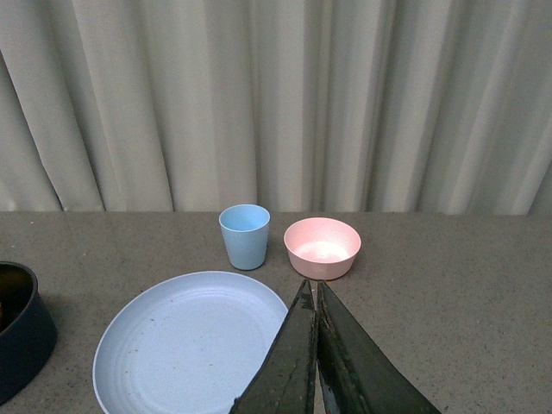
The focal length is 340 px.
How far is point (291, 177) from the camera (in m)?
0.660
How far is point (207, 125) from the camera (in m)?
0.600
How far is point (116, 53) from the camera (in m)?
0.531
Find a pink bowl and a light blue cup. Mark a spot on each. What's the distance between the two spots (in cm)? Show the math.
Pink bowl: pixel (323, 245), depth ≈ 58.5 cm
Light blue cup: pixel (244, 222), depth ≈ 55.6 cm
Offset across the image ≈ 13.7 cm
Depth offset = 58.5 - 55.6 = 2.9 cm
Straight-line distance = √(offset across the image² + depth offset²) = √(13.7² + 2.9²) = 14.0 cm
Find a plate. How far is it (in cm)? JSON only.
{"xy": [183, 349], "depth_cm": 40.8}
